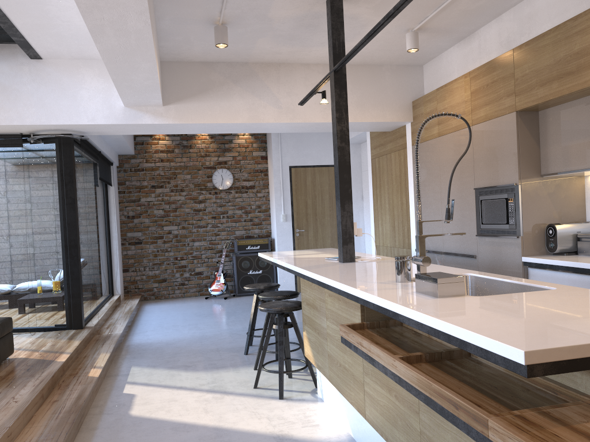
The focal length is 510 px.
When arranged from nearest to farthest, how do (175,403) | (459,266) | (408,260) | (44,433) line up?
(408,260), (44,433), (175,403), (459,266)

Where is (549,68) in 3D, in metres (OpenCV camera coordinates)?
(1.77, -1.12, 3.55)

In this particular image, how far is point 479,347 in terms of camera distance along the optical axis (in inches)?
56.8

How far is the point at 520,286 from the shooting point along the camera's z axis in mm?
2376

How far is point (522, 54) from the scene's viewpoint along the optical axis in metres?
3.81

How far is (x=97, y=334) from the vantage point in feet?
18.2

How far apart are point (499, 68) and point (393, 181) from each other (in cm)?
229

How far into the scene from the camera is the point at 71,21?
3.95 meters

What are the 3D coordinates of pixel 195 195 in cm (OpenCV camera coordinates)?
(-169, -56, 864)

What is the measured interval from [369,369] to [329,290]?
666mm

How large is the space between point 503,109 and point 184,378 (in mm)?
3351

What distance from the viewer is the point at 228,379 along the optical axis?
406 cm

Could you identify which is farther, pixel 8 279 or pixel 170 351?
pixel 8 279

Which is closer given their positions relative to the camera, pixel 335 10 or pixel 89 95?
pixel 335 10

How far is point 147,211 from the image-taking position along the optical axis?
8.47m

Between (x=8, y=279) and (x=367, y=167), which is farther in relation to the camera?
(x=367, y=167)

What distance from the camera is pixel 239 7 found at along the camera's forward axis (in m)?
3.86

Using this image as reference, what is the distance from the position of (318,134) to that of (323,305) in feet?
19.6

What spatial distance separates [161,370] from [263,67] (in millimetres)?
3119

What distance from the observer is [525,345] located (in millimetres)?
1286

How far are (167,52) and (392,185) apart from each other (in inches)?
119

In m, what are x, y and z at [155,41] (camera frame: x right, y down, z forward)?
(-1.03, -1.39, 3.80)

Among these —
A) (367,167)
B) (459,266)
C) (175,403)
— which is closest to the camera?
(175,403)
